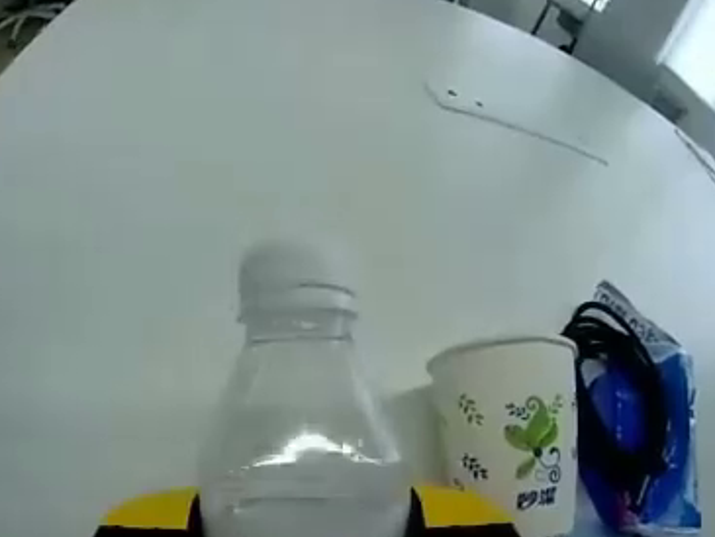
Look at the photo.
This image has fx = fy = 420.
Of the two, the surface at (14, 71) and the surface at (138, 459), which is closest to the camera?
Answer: the surface at (138, 459)
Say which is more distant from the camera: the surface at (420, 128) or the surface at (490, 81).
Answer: the surface at (490, 81)
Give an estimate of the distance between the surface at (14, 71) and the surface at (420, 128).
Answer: roughly 40.1 cm
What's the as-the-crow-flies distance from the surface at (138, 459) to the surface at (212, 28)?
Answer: roughly 43.8 cm
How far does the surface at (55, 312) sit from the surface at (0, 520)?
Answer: roughly 10.3 cm
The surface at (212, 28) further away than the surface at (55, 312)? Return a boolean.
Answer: true
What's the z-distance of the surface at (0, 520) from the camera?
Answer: roughly 9.6 cm
